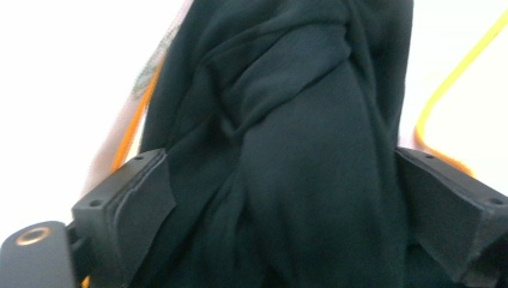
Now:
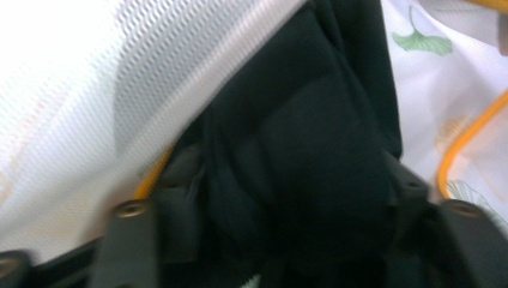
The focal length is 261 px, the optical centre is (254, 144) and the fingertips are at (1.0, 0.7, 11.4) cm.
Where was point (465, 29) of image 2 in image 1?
out of view
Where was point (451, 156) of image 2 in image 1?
[430, 108]
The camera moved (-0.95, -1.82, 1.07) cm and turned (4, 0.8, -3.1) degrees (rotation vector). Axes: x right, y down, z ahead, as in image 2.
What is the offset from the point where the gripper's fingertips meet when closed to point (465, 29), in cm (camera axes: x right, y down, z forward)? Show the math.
Match in image 1: out of view, so can't triangulate
Depth ~ 23.5 cm
Right of the camera ~ 19.2 cm
Down from the camera ~ -10.5 cm
Offset = (right, down, depth) - fingertips = (19.2, -10.5, 23.5) - (1.0, 0.7, 11.4) = (18.2, -11.2, 12.1) cm
Between the fingers? no
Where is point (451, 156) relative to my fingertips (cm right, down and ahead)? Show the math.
Match in image 1: (430, 108)
Lens distortion: small
Corrected for the turn = (430, 108) rotated by (-4, -0.8, 3.1) degrees = (425, 136)
Shift in x = 425 - 451 = -26 px
Pixels from centre = 425 - 254 = 171 px
Depth = (focal length * move right - pixels from centre * move ahead) / shift = (261 * (-0.95) - 171 * 1.07) / (-26) = (-247.95 - 182.97) / (-26) = -430.92 / (-26) = 16.6 cm
Right of the camera ~ 12.7 cm
Down from the camera ~ 0.8 cm
Offset = (right, down, depth) - fingertips = (12.7, 0.8, 16.6) - (1.0, 0.7, 11.4) = (11.7, 0.1, 5.2) cm
Between the fingers? no
